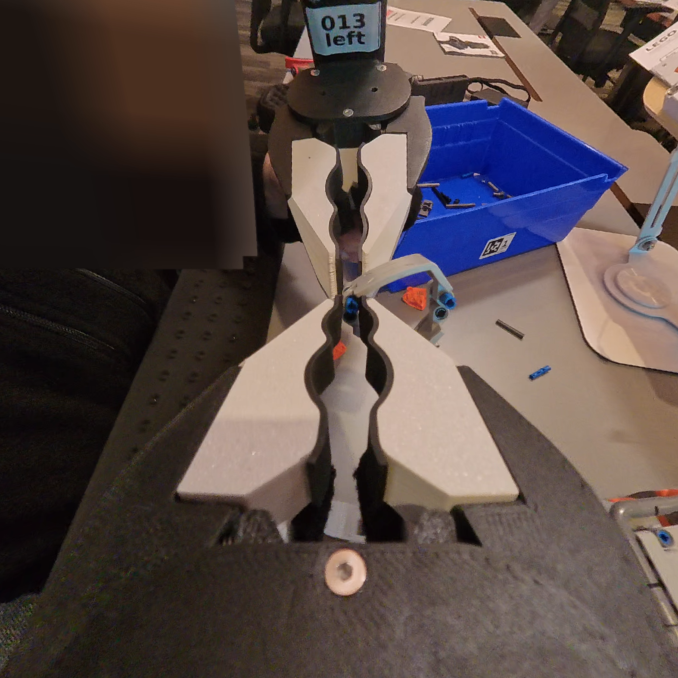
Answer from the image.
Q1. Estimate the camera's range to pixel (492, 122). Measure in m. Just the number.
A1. 0.488

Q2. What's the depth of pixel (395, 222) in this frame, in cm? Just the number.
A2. 17.0

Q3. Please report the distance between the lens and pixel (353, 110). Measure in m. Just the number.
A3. 0.192

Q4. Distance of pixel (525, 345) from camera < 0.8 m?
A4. Yes.

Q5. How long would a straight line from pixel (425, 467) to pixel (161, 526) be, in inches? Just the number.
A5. 1.9

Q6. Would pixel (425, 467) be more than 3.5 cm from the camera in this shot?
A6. Yes.

